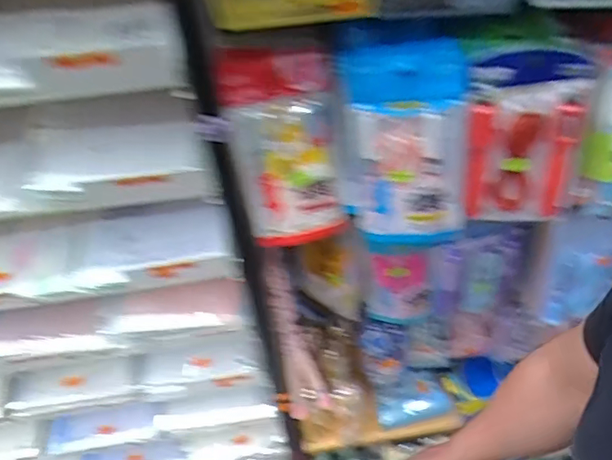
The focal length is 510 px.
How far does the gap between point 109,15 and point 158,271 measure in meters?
0.33

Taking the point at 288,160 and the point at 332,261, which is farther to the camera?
the point at 332,261

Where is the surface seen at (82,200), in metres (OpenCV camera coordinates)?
(-0.272, -0.036, 0.640)

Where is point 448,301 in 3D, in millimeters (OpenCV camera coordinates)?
(259, 130, 899)

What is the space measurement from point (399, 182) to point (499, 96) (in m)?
0.18

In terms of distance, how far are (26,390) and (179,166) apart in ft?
1.87

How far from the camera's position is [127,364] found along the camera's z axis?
0.91 meters

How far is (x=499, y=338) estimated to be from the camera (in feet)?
3.48

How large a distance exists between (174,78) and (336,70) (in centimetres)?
23.2

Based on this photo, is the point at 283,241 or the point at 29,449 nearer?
the point at 283,241

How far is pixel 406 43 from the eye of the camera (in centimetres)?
67.1

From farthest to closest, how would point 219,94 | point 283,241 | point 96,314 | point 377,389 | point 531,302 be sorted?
point 377,389 → point 531,302 → point 96,314 → point 283,241 → point 219,94

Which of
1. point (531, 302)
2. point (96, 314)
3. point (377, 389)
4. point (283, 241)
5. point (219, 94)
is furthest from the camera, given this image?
point (377, 389)

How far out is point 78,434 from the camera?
1.02 m

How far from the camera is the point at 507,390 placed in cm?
52.9

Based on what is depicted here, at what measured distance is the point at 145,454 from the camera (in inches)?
42.77

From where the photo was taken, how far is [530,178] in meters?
0.69

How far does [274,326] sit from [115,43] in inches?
21.55

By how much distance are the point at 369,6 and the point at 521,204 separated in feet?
1.14

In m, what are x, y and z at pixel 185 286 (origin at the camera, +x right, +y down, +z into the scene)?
(-0.183, 0.085, 0.787)

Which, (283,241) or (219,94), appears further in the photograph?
(283,241)

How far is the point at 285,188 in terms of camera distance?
710 millimetres

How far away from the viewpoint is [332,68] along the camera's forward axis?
0.69 meters
